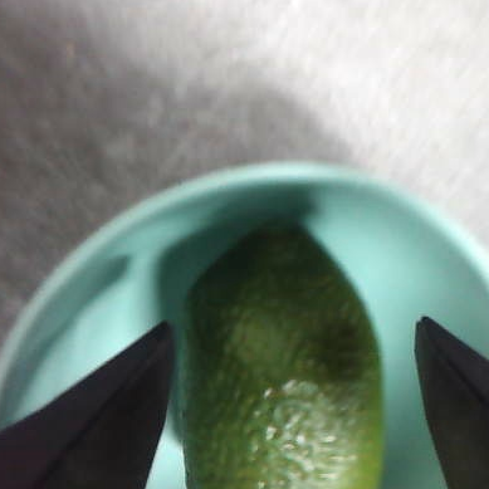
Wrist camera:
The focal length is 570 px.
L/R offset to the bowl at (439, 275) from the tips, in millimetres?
About 40 millimetres right.
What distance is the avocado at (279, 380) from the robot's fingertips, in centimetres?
About 1.0 centimetres from the avocado at (279, 380).
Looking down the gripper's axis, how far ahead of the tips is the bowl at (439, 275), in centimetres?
4.2 centimetres along the approach axis.
